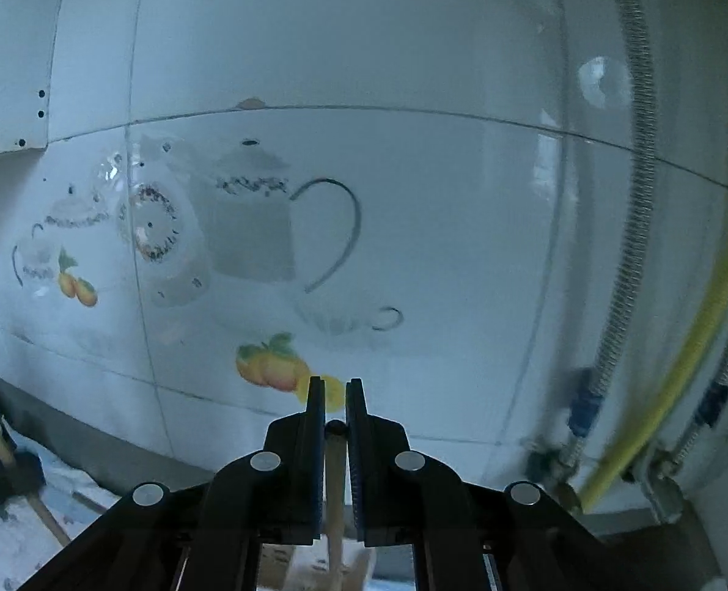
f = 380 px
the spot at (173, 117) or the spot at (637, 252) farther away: the spot at (173, 117)
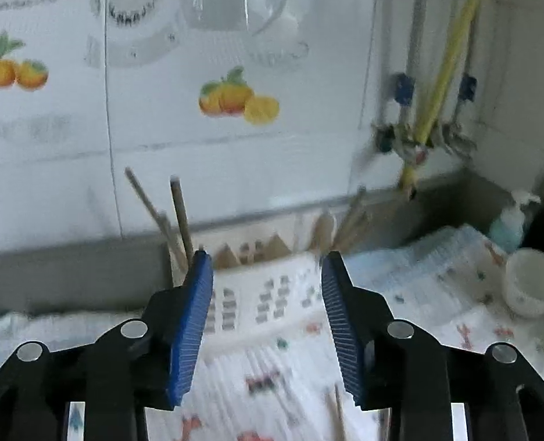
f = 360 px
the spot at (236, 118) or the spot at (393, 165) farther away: the spot at (393, 165)
